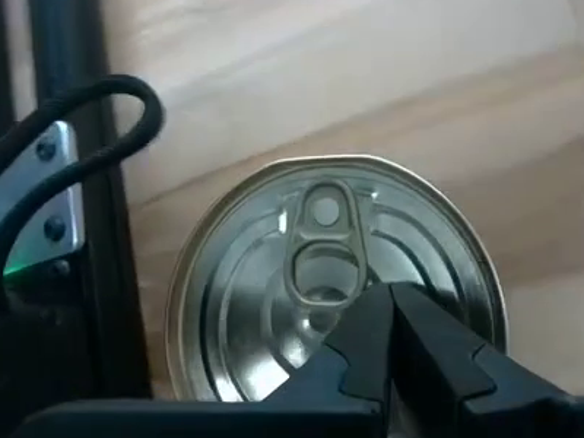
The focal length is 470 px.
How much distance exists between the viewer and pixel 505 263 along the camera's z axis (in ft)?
0.45

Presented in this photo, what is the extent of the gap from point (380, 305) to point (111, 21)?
0.19 m

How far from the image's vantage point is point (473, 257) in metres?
0.12

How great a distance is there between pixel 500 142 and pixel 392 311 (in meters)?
0.08

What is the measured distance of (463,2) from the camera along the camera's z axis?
0.15 metres

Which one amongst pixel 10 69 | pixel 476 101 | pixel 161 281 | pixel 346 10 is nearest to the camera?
pixel 476 101

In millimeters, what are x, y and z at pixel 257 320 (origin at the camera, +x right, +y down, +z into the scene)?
(-9, 28, 131)

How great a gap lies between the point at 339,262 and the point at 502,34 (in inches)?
3.59

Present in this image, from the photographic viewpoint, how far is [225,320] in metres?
0.13

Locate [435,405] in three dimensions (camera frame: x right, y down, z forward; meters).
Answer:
(0.021, 0.027, 0.067)

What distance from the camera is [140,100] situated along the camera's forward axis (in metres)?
0.21

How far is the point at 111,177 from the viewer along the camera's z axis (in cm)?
20.0

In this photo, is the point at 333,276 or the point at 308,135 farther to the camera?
the point at 308,135

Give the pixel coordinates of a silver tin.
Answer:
(336, 297)

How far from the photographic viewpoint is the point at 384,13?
0.16m

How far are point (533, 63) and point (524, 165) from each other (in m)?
0.03

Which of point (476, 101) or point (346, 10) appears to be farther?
point (346, 10)

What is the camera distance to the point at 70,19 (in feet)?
0.69
